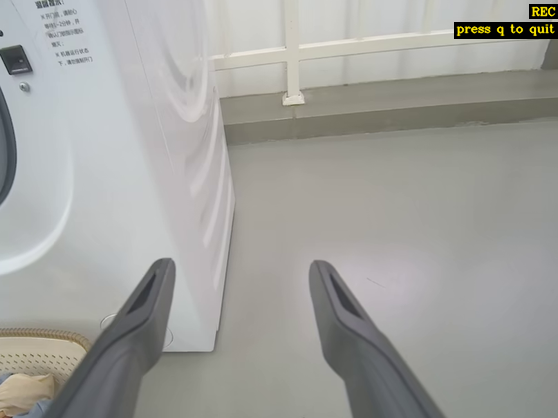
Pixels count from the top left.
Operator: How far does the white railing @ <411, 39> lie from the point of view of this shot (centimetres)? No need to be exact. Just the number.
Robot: 106
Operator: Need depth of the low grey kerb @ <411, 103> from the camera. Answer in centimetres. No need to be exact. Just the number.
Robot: 108
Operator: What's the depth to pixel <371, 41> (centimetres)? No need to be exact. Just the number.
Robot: 107
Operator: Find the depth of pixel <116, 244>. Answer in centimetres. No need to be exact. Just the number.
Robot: 36
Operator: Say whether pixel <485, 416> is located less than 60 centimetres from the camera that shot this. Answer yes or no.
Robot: yes
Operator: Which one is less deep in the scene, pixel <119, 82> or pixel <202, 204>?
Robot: pixel <119, 82>
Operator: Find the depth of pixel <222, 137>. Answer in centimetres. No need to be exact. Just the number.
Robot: 68
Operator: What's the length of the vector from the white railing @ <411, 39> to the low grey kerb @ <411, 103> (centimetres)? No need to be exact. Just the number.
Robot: 19
